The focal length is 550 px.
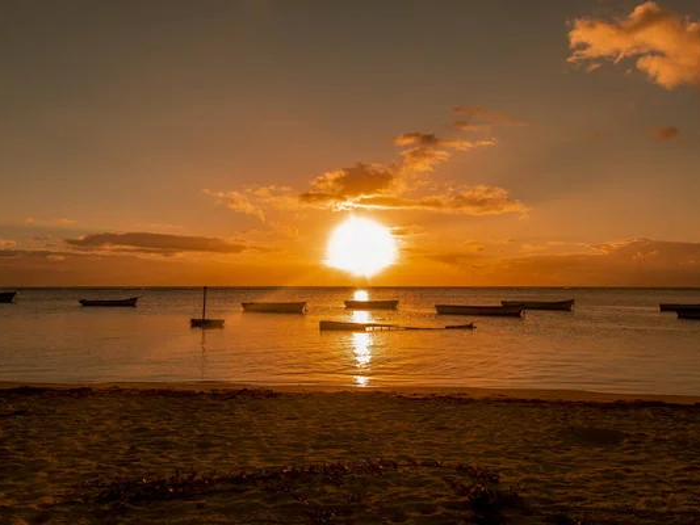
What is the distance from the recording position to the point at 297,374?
25.0 metres

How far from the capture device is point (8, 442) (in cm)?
1112

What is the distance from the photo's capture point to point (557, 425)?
12.9 metres

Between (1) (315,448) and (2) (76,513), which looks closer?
(2) (76,513)

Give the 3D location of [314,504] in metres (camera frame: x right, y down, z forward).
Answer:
(-0.49, 3.40, 7.75)

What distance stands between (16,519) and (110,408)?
7678 millimetres

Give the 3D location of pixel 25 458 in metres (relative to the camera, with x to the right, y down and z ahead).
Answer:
(-5.78, 3.51, 10.00)

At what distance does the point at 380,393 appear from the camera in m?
18.1

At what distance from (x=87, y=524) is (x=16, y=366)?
24.2 meters

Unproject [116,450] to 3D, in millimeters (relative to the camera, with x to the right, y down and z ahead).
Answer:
(-4440, 3590, 10613)

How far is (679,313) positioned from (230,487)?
3114 inches

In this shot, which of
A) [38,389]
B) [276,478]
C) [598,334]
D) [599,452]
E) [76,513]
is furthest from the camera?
[598,334]

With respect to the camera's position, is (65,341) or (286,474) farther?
(65,341)

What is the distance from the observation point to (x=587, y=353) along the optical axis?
34.5m

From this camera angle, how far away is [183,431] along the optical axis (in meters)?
12.3

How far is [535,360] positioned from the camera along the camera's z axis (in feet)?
103

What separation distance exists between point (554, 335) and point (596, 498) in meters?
44.1

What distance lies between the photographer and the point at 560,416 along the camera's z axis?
13.9 m

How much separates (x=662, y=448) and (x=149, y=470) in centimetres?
982

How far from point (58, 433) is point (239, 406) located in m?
4.63

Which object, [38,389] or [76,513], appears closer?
[76,513]

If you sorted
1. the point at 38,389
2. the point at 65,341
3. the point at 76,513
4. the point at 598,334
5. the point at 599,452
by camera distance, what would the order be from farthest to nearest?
the point at 598,334 > the point at 65,341 > the point at 38,389 > the point at 599,452 > the point at 76,513

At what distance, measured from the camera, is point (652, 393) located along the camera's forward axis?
20582 millimetres
